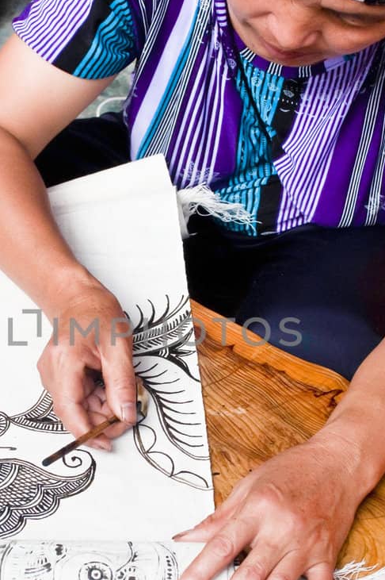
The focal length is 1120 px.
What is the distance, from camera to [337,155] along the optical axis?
1.51 meters

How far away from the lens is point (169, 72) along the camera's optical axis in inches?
59.6

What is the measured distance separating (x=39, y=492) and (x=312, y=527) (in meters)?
0.27

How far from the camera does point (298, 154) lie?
1.52 meters

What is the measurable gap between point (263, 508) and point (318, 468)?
0.09 metres

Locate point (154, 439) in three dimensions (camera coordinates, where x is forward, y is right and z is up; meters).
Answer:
(1.18, -0.04, -0.16)

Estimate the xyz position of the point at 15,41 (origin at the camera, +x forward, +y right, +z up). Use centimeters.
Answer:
(146, -23, 32)

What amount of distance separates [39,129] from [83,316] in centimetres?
37

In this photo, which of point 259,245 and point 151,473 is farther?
point 259,245

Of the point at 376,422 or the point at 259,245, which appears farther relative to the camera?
the point at 259,245

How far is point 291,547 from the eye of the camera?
1038mm

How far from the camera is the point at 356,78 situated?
4.72ft

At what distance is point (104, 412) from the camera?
1.19 metres

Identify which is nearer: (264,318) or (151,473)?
(151,473)

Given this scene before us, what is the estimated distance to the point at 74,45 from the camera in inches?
56.9

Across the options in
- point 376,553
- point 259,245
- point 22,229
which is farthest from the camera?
point 259,245

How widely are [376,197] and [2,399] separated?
0.63 m

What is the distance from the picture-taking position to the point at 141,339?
128 centimetres

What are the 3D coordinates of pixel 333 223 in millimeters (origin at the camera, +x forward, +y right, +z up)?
(1578, 196, 92)

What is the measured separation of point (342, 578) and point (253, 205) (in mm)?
644

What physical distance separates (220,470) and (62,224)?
1.34ft

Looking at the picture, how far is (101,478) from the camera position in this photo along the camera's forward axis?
3.73 ft

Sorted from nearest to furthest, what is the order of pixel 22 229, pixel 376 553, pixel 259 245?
1. pixel 376 553
2. pixel 22 229
3. pixel 259 245
